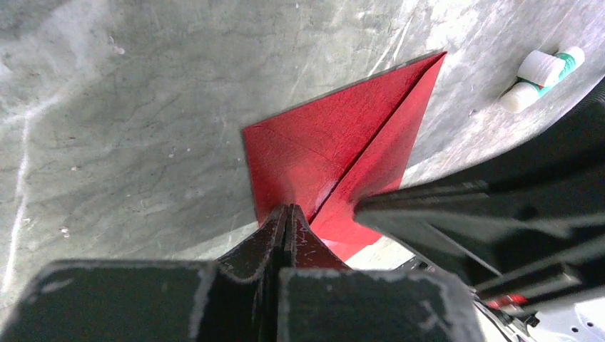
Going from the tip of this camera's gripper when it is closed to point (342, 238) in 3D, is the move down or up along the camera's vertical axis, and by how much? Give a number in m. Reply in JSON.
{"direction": "down", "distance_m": 0.029}

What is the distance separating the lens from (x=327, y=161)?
14.9 cm

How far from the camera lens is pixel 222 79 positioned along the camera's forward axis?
92 mm

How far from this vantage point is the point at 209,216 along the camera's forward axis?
4.95 inches

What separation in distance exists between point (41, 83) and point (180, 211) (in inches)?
2.36

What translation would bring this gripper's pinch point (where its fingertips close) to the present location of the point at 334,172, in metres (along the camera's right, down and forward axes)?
(0.023, -0.018, 0.010)

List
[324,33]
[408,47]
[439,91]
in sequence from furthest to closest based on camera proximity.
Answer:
[439,91]
[408,47]
[324,33]

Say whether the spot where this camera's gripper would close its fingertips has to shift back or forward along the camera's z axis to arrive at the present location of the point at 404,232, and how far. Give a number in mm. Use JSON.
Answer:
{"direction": "forward", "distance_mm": 24}

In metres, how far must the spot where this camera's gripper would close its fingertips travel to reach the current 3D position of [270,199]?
0.013

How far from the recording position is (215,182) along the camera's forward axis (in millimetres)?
116

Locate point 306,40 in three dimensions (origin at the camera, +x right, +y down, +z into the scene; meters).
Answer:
(0.002, -0.044, 0.101)

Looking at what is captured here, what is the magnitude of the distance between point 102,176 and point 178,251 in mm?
51

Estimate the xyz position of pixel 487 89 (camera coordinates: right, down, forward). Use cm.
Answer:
(13.1, -5.9, 21.4)

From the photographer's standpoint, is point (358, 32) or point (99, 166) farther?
point (358, 32)

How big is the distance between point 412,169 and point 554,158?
0.094m

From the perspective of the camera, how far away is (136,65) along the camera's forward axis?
76mm

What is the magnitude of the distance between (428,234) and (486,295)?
47 millimetres

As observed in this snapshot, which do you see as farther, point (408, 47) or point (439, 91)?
point (439, 91)

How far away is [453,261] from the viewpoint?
0.576 feet

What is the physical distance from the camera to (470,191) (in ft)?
0.499

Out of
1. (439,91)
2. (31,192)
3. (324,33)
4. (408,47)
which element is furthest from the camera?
(439,91)

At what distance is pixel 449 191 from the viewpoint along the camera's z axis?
6.18 inches

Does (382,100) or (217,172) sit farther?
(382,100)

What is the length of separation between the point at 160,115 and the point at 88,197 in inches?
1.28

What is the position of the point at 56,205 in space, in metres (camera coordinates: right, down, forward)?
(-0.069, 0.009, 0.086)

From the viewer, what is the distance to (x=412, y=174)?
22.6 centimetres

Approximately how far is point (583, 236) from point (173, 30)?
170 millimetres
